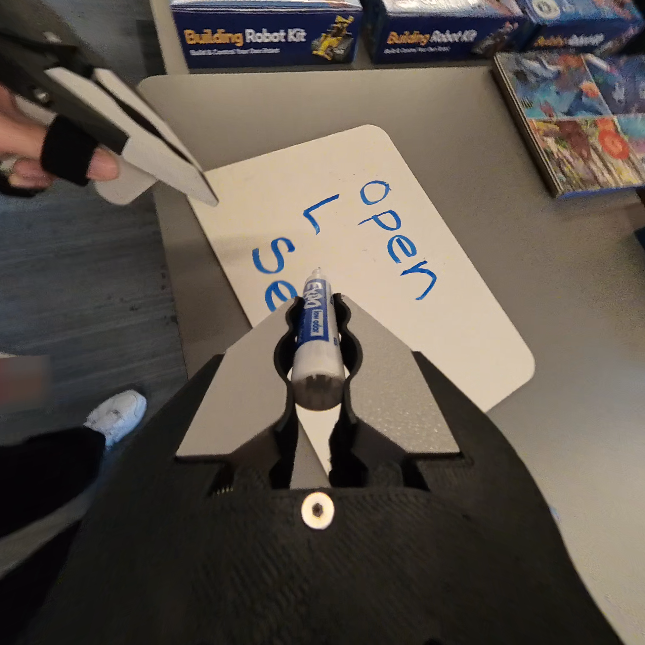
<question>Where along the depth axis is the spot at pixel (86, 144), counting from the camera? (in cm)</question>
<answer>about 16.4 cm</answer>
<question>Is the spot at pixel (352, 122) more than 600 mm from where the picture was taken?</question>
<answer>nope</answer>
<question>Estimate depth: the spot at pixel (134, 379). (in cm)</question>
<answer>about 87.6 cm</answer>
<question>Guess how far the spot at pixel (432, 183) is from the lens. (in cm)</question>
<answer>about 30.5 cm</answer>
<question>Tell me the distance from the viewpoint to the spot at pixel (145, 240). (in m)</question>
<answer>about 0.993 m</answer>
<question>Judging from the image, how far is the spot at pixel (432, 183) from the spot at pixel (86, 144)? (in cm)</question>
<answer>about 30.6 cm</answer>
